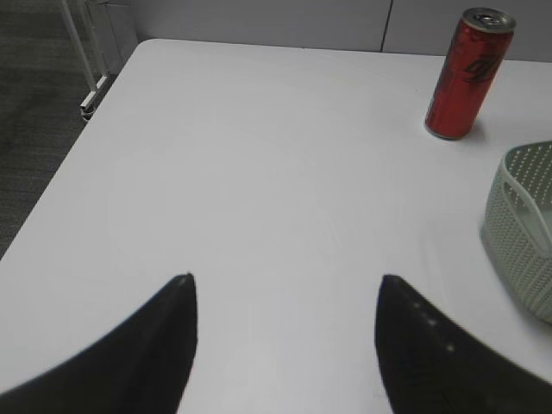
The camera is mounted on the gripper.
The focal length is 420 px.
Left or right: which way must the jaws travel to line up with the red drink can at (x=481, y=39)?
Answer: right
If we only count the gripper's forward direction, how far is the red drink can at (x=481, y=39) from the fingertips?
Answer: ~0.361 m
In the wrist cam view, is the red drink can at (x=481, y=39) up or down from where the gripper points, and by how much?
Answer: up: 0.069 m
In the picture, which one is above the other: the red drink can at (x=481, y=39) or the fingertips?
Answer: the red drink can at (x=481, y=39)
